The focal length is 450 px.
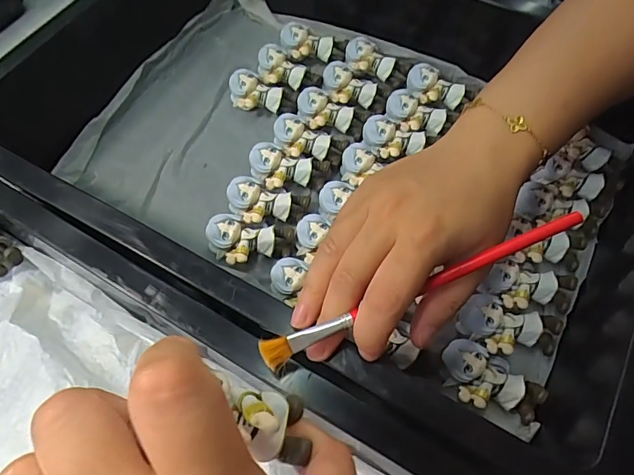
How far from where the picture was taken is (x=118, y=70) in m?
0.483

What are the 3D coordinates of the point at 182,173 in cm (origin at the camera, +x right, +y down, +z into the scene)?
(-11.2, -5.3, 37.9)

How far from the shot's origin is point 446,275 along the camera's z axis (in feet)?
0.699

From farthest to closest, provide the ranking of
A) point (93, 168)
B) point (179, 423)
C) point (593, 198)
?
point (93, 168) → point (593, 198) → point (179, 423)

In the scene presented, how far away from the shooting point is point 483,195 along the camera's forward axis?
21.4 centimetres

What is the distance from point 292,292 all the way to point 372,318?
0.402 feet

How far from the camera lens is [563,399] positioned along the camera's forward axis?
28.4cm

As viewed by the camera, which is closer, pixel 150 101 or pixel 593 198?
pixel 593 198

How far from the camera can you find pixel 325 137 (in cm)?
36.5

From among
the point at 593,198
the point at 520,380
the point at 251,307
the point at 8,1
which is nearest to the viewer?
the point at 251,307

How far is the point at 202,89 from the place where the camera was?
423 millimetres

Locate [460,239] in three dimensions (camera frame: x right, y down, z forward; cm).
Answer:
(6.5, 0.1, 20.5)

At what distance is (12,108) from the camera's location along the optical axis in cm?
43.1

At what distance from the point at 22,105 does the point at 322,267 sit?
1.253ft

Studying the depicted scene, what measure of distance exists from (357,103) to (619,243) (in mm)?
233

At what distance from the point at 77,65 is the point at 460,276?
1.427 feet

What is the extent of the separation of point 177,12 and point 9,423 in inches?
15.73

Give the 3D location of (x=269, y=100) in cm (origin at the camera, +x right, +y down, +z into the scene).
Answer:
(-4.1, -11.8, 39.3)

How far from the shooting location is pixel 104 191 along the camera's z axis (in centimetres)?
36.9

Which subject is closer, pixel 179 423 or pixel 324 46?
pixel 179 423

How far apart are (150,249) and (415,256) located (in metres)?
0.146

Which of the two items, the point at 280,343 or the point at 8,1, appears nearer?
the point at 280,343

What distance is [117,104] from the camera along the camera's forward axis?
395mm
